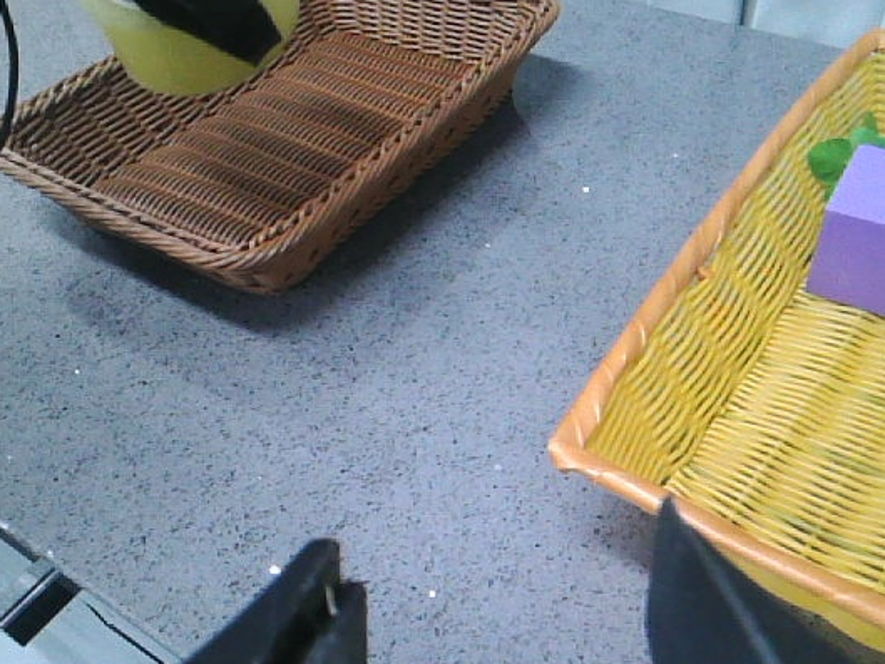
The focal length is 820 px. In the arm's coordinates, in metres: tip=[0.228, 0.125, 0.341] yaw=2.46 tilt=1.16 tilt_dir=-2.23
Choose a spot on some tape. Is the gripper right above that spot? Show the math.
Tape: at (174, 42)
Spot straight below the gripper: below the image
Error right in the image ≈ -0.167 m
Error up in the image ≈ 0.363 m
Image right, in the arm's axes = (cos(yaw), sin(yaw)) = (cos(2.46), sin(2.46)) = (-0.777, 0.630)
Image up, in the arm's axes = (-sin(yaw), cos(yaw)) = (-0.630, -0.777)
Move = error right × image right + error up × image up = -0.167 × (-0.777, 0.630) + 0.363 × (-0.630, -0.777) = (-0.099, -0.387) m
Target = tip + move = (0.228, 0.125) + (-0.099, -0.387) = (0.129, -0.262) m
Distance to move = √((-0.099)² + (-0.387)²) = 0.399 m
Lined up (within 0.02 m)? 0.399 ≥ 0.02, so no
